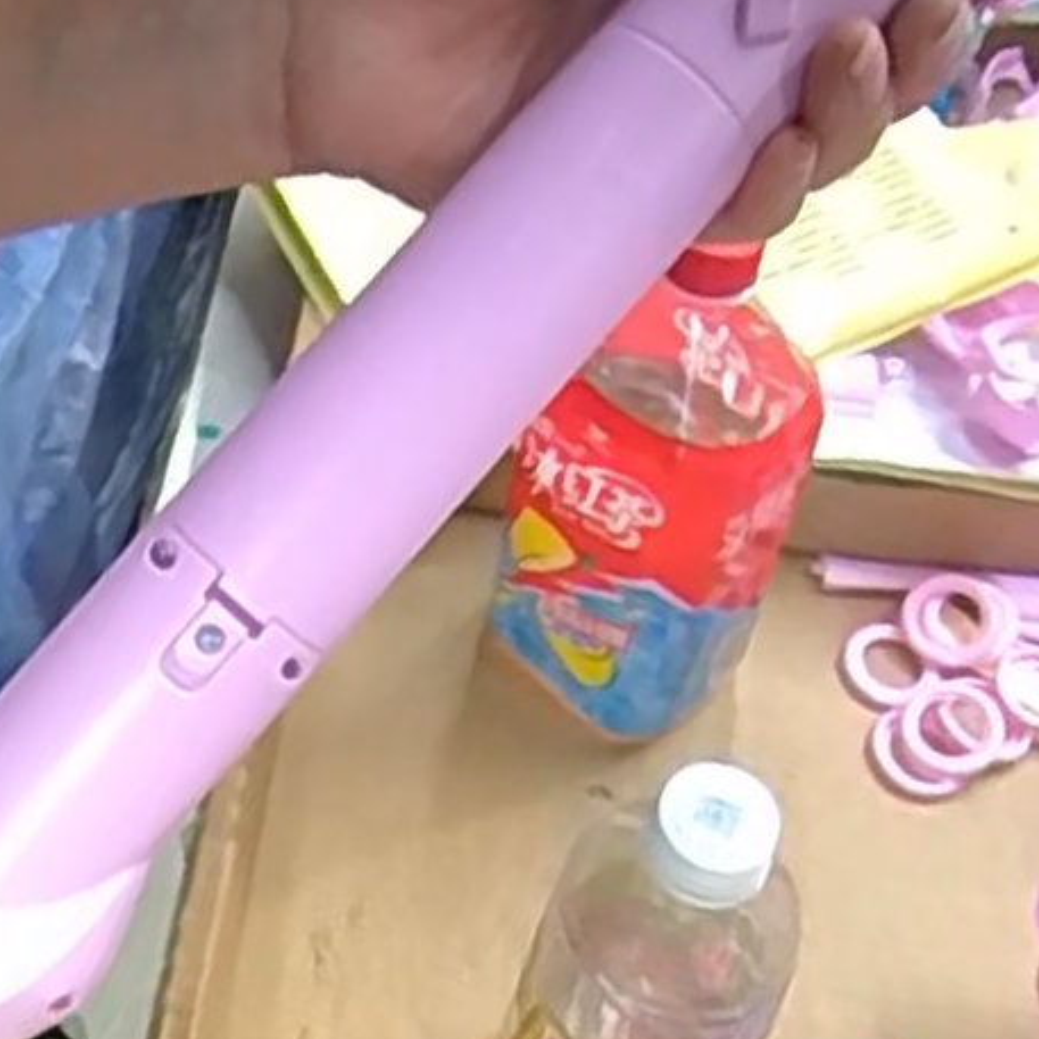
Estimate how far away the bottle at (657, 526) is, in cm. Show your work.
Opposite edges: (751, 247), (569, 714)
True size ~ 17.4 cm
Size in the image = sqrt((751 - 569)**2 + (714 - 247)**2) = 501 px
Focal length ~ 1730 px
Depth = focal length * true size / size in the image = 1730 * 17.4 / 501 = 60.1 cm
